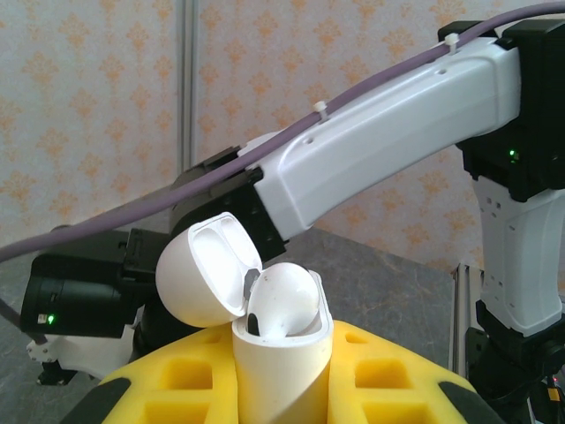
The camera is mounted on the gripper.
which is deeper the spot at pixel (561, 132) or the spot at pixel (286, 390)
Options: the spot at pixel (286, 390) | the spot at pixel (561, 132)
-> the spot at pixel (561, 132)
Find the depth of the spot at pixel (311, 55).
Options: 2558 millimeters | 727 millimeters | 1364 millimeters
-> 727 millimeters
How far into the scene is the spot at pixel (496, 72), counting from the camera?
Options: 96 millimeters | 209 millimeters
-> 209 millimeters
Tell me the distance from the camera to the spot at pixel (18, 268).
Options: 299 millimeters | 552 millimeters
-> 552 millimeters
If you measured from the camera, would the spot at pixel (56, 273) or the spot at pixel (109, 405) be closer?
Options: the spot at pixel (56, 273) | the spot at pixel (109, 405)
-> the spot at pixel (109, 405)
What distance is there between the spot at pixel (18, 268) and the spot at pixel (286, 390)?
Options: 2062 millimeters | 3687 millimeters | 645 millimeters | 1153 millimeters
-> 645 millimeters
